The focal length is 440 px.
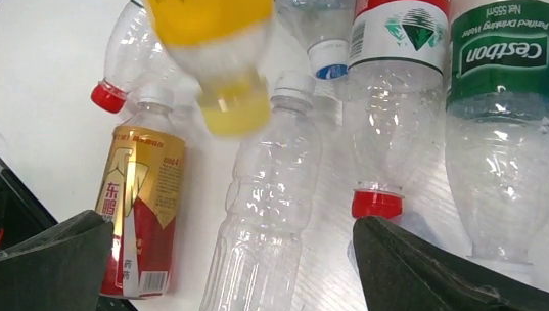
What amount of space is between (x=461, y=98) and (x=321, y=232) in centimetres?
13.9

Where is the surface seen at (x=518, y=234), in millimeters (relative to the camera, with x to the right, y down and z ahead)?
(137, 45, 259)

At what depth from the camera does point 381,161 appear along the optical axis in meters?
0.30

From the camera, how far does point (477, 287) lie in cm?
8.5

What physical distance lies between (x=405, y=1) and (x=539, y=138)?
0.375ft

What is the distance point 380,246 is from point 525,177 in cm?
17.4

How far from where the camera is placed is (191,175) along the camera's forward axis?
1.331 ft

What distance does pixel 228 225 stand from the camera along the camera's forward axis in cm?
31.3

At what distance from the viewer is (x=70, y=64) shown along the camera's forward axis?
1.686ft

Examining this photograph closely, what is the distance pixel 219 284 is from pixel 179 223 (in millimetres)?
114

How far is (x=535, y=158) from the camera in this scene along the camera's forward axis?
258 mm

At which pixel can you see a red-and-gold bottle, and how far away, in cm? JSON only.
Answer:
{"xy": [140, 214], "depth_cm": 35.0}

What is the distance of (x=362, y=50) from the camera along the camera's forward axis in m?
0.30

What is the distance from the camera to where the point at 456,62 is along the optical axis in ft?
0.92

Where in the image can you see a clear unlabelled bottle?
[259, 218]

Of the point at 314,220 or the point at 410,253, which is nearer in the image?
the point at 410,253

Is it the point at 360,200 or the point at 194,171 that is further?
the point at 194,171

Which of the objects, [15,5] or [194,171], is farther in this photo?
[15,5]

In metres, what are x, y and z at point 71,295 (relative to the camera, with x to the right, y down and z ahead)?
(-0.054, 0.037, 0.111)
